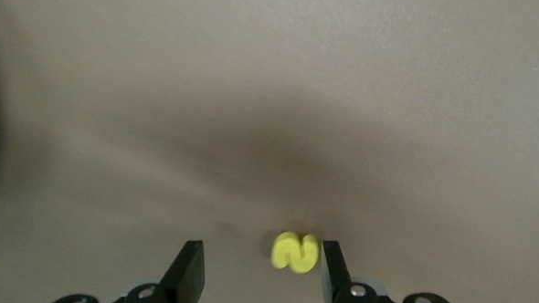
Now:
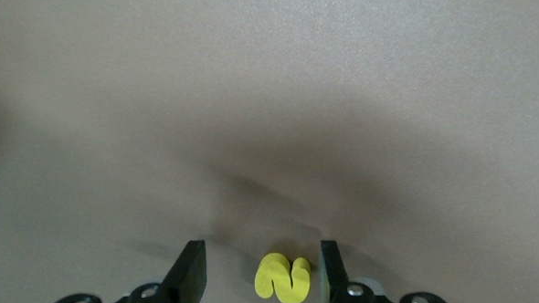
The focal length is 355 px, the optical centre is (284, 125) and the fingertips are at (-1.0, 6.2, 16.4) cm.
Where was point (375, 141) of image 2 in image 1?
[365, 140]
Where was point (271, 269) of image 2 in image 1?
[285, 245]
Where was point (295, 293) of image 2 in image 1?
[306, 262]
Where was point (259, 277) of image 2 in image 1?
[275, 252]
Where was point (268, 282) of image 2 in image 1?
[282, 255]
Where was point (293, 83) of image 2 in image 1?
[287, 85]
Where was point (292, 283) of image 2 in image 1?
[303, 255]
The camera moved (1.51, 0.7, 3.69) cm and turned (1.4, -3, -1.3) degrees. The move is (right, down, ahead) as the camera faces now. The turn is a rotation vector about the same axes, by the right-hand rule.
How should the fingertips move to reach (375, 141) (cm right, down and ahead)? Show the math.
Match in image 1: (365, 140)
Lens distortion: small, but the point shifts too little to triangulate reliably
Estimated depth: about 14.9 cm
Right of the camera = (x - centre x) * depth / focal length = (375 - 284) * 14.9 / 355 = 3.8 cm
Down from the camera = (y - centre y) * depth / focal length = (141 - 125) * 14.9 / 355 = 0.7 cm
Offset = (right, down, depth) - fingertips = (3.8, 0.7, 14.9) - (-1.0, 6.2, 16.4) = (4.8, -5.5, -1.5) cm
Is that point where the fingertips would close? no
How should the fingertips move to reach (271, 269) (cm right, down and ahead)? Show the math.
Match in image 1: (285, 245)
Lens distortion: small
With the camera's turn undone = (285, 245) rotated by (-1.4, 3, 1.3) degrees = (301, 255)
Parallax in x = 301 - 271 = 30 px
Pixels from centre = 301 - 284 = 17 px
Depth = (focal length * move right - pixels from centre * move ahead) / parallax = (355 * 1.51 - 17 * 3.69) / 30 = (536.05 - 62.73) / 30 = 473.32 / 30 = 15.8 cm
Right of the camera = (x - centre x) * depth / focal length = (271 - 284) * 15.8 / 355 = -0.6 cm
Down from the camera = (y - centre y) * depth / focal length = (269 - 125) * 15.8 / 355 = 6.4 cm
Offset = (right, down, depth) - fingertips = (-0.6, 6.4, 15.8) - (-1.0, 6.2, 16.4) = (0.4, 0.2, -0.6) cm
Is that point where the fingertips would close? yes
